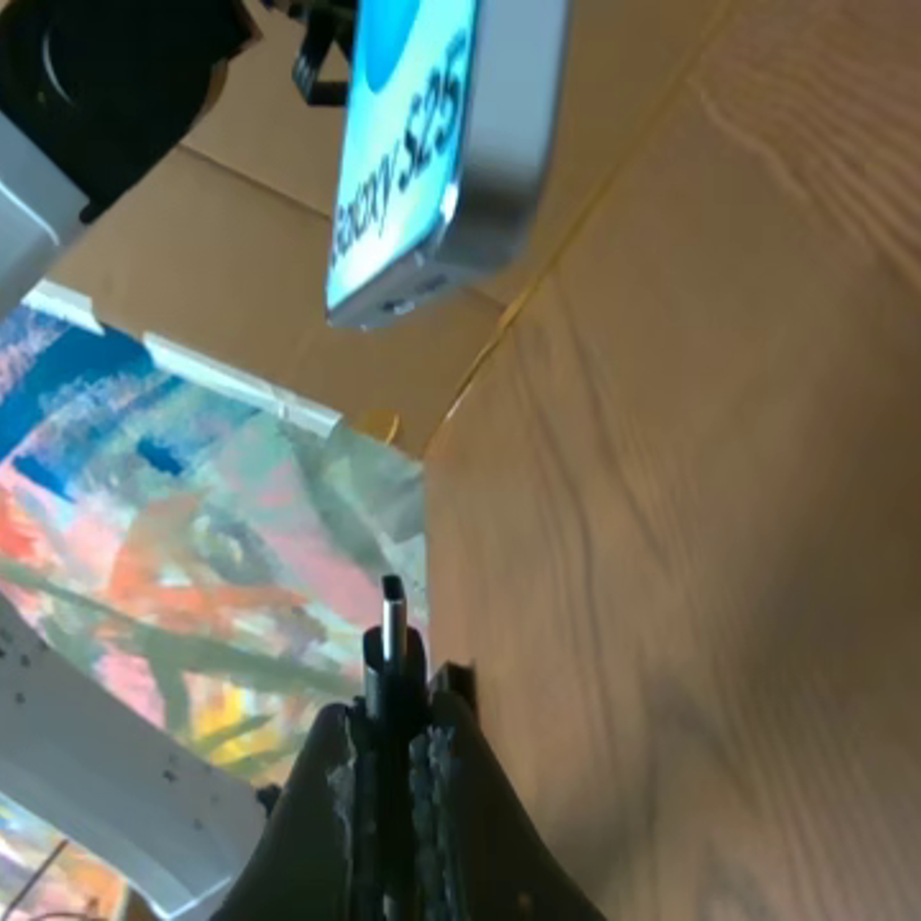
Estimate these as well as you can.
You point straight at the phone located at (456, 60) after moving one centimetre to the right and seven centimetres up.
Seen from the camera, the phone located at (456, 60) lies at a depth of six centimetres.
